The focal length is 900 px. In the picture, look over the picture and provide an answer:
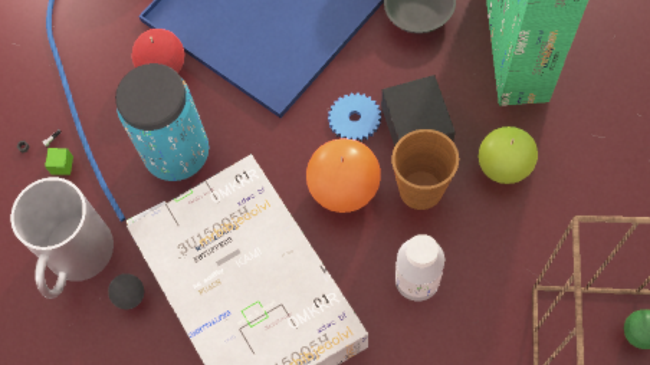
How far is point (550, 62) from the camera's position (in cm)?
97.9

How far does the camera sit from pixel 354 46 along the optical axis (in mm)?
1102

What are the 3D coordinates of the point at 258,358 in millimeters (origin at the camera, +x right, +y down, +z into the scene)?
(-67, 177, 894)

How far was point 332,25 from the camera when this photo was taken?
1.112m

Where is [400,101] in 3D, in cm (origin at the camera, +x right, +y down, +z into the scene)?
(8.2, -8.9, 102.2)

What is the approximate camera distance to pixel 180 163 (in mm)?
1000

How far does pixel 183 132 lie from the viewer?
95.4cm

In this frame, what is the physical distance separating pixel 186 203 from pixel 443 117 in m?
0.297

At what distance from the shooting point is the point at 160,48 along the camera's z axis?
105.0 cm

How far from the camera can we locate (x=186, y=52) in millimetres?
1110

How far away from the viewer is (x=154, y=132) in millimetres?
930

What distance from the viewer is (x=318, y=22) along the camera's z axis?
111.5 cm

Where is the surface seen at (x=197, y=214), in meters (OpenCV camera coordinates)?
(-0.137, 0.034, 0.960)
